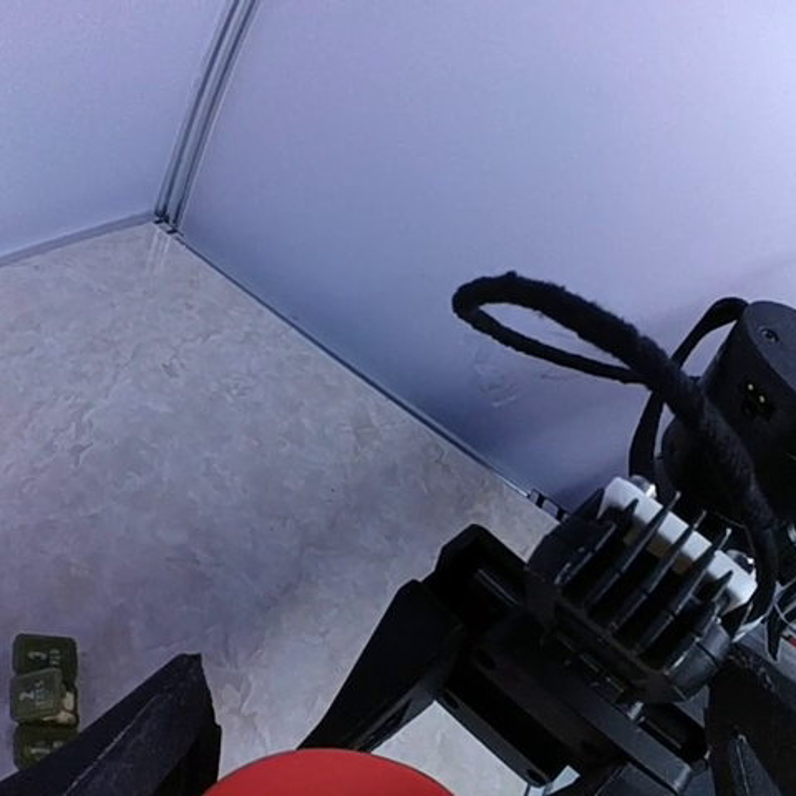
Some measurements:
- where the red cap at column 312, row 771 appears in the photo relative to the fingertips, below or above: below
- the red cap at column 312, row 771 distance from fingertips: 1.2 inches
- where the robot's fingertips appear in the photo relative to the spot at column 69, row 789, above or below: above
